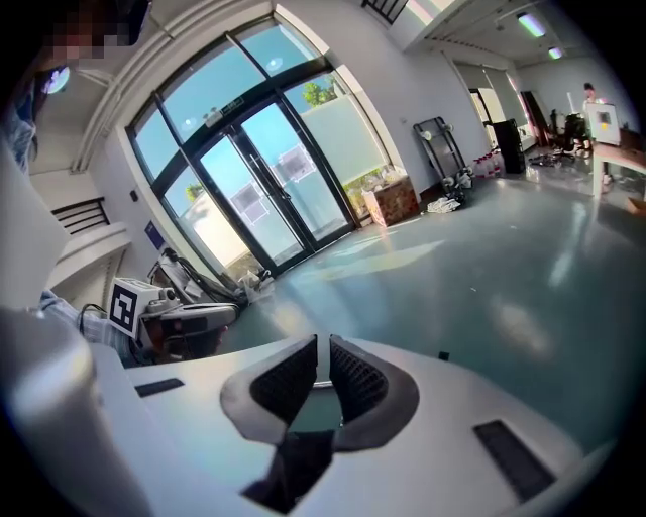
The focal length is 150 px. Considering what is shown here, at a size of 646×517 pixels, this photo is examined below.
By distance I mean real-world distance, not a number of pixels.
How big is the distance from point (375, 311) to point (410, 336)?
12.04 inches

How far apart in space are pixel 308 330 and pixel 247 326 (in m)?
1.039

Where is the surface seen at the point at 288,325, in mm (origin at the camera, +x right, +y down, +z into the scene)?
(-327, 615, 1386)

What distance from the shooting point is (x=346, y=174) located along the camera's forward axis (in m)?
2.117

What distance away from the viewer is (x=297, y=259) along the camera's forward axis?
2.544 metres

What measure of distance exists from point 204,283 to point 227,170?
68.09 inches

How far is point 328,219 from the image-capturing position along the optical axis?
2358 mm

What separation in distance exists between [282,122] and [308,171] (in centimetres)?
82.9

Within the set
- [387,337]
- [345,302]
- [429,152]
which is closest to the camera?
[387,337]

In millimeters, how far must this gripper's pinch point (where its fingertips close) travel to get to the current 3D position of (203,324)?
144

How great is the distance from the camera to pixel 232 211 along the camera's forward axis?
2.115 metres

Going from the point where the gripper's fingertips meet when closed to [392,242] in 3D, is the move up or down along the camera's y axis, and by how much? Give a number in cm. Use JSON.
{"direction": "up", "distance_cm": 26.2}

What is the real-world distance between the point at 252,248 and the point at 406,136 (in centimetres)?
290.9

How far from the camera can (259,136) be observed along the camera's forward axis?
1.731 meters

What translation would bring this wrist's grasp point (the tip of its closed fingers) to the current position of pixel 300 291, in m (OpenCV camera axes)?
(-0.255, 0.302, 1.691)

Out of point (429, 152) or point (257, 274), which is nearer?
point (429, 152)

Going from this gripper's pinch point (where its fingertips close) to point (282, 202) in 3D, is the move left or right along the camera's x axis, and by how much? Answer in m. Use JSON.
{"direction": "left", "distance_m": 0.587}

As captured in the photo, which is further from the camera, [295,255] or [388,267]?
[295,255]

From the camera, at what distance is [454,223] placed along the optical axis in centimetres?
122.7

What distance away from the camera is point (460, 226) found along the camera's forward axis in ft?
3.759

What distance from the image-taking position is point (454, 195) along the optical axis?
4.736 feet

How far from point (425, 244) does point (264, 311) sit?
6.454 feet

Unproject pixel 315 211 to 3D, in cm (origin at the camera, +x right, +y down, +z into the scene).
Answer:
(-10.4, -77.7, 228.4)

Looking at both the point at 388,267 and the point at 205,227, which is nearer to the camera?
the point at 388,267

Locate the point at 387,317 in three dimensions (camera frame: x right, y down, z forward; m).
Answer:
(0.422, 0.363, 0.915)

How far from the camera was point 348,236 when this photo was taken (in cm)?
238.4

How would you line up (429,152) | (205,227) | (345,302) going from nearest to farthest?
(345,302)
(429,152)
(205,227)
